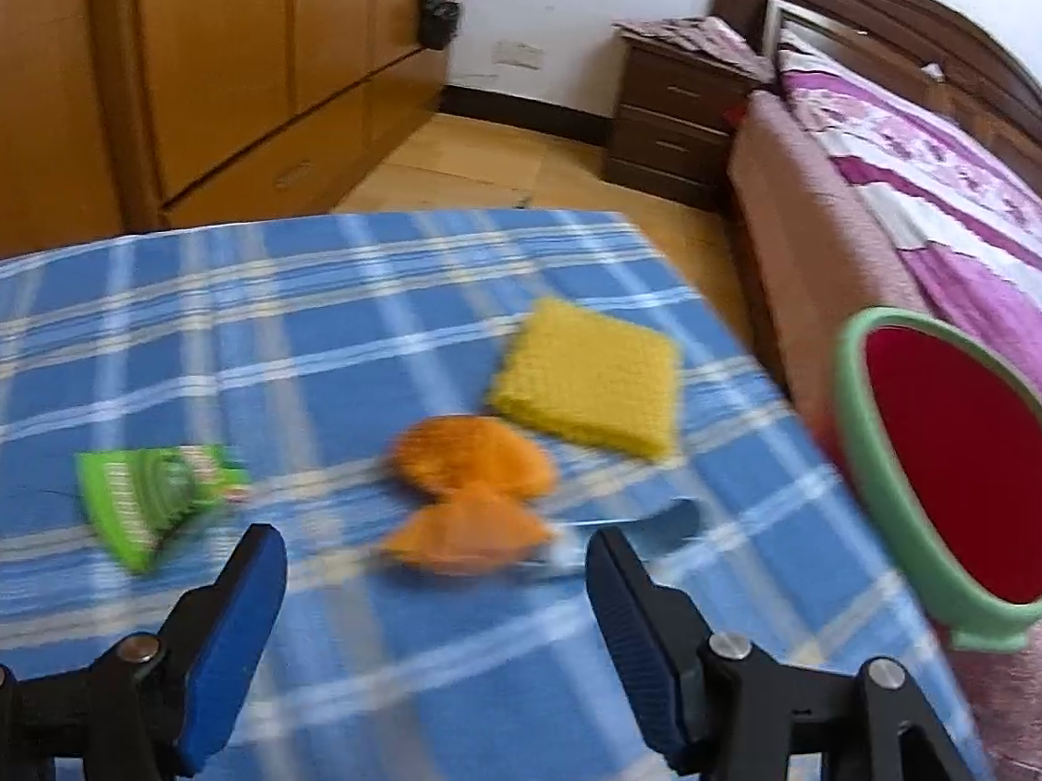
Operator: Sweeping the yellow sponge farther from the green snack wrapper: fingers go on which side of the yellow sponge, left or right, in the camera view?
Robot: left
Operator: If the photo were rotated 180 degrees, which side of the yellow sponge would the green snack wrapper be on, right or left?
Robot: right
